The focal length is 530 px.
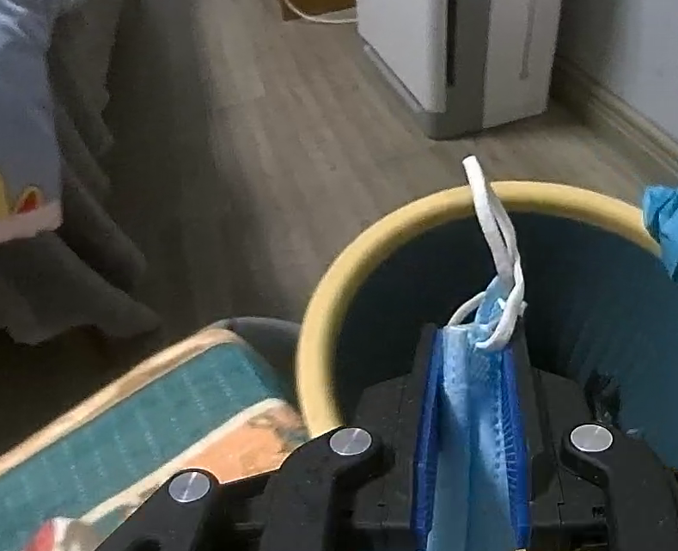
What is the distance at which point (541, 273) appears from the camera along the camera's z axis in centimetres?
37.8

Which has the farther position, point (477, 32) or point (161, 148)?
point (161, 148)

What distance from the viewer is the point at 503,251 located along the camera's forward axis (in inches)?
4.82

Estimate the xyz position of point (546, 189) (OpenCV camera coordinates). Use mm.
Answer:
(140, -58, 337)

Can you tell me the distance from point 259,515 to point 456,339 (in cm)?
6.0

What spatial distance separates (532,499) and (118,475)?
10.74 inches

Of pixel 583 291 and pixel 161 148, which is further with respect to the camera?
pixel 161 148

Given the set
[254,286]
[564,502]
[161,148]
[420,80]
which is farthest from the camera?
[161,148]

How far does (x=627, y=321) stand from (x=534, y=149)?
51.2 cm

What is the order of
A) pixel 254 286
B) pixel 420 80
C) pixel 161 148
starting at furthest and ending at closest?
pixel 161 148 → pixel 420 80 → pixel 254 286

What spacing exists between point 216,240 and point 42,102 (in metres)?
0.407

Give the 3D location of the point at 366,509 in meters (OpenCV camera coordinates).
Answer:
(0.002, 0.034, 0.072)

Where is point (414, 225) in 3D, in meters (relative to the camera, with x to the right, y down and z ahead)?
(0.049, -0.032, 0.337)

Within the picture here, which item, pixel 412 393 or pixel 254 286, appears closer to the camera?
pixel 412 393

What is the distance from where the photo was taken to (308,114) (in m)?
0.925

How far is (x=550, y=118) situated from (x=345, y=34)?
0.552 metres

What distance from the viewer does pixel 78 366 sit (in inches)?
24.24

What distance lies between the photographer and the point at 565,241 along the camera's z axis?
0.348m

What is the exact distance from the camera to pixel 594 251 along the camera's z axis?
0.341 metres

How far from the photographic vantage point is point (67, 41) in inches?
23.55

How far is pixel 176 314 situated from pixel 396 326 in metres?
0.387

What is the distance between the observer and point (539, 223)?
347mm

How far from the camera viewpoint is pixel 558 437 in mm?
80
